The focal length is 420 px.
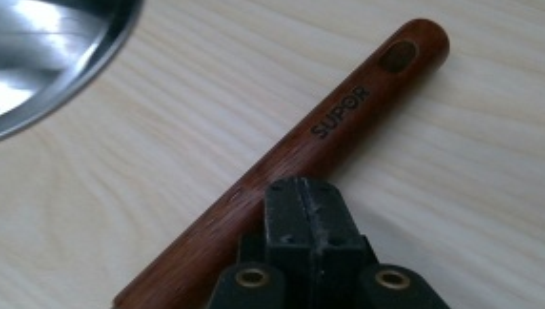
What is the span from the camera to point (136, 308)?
9.0cm

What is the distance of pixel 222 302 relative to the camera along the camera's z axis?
2.46 inches

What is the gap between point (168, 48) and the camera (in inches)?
6.46

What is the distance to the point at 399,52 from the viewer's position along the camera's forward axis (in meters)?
0.13

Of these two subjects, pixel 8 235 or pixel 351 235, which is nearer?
pixel 351 235

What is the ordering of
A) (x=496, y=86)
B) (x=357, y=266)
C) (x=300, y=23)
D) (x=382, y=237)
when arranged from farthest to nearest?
1. (x=300, y=23)
2. (x=496, y=86)
3. (x=382, y=237)
4. (x=357, y=266)

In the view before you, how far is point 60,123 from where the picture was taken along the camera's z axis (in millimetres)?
151

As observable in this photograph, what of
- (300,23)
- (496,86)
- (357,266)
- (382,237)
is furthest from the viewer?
(300,23)

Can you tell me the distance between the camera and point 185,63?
0.16 meters

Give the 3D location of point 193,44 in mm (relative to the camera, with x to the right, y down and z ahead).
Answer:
(-31, -43, 164)

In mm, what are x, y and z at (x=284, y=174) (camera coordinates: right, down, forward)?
(3, 5, 103)

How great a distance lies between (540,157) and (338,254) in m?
0.09

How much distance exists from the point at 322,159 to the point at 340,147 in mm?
12

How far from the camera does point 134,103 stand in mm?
152

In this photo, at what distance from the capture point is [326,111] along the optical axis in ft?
0.37

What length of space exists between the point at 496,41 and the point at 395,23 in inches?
1.38

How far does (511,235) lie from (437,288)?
26mm

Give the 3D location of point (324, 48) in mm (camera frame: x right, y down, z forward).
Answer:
(19, -39, 156)

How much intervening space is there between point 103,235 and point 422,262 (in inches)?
3.74

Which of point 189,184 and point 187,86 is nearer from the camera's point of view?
point 189,184

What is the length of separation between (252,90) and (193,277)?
0.253ft

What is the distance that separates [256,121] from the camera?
14.3cm

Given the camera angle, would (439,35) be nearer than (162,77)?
Yes
